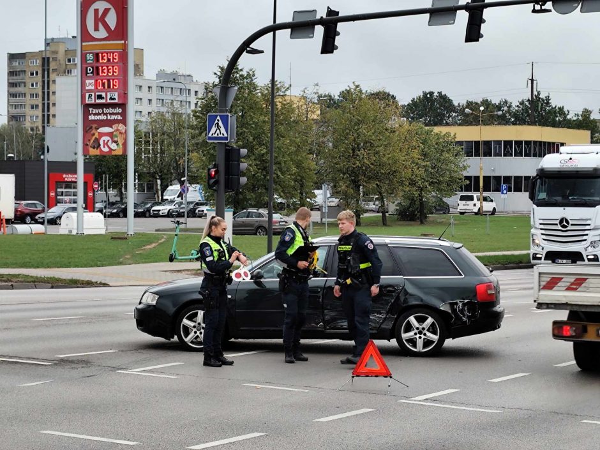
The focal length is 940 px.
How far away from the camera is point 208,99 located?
54188 mm

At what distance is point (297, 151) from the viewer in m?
62.0

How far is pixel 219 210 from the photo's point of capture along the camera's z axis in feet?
59.9

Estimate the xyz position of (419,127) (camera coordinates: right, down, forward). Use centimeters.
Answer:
(969, -785, 7644)

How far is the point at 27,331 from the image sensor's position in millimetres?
13898

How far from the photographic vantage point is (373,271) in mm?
10625

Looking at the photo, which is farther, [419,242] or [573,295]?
[419,242]

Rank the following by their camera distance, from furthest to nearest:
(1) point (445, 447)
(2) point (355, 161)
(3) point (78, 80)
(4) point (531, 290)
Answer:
(2) point (355, 161)
(3) point (78, 80)
(4) point (531, 290)
(1) point (445, 447)

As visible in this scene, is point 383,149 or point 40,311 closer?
point 40,311

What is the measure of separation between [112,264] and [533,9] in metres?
16.7

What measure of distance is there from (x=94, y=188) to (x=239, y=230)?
21718 mm

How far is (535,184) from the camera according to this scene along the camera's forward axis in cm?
2634

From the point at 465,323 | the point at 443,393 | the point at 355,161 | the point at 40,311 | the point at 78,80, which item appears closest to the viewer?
the point at 443,393

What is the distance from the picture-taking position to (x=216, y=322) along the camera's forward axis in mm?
10797

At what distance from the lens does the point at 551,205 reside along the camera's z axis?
26.2 m

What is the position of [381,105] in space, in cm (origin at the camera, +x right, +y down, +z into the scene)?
(625, -922, 7256)

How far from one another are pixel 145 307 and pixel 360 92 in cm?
5806

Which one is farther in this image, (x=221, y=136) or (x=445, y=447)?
(x=221, y=136)

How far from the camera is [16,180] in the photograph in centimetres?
7819

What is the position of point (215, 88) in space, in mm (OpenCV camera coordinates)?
(-1756, -2836, 19609)

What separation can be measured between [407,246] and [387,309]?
3.06 ft

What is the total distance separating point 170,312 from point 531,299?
1037 centimetres

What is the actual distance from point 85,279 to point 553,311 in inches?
495
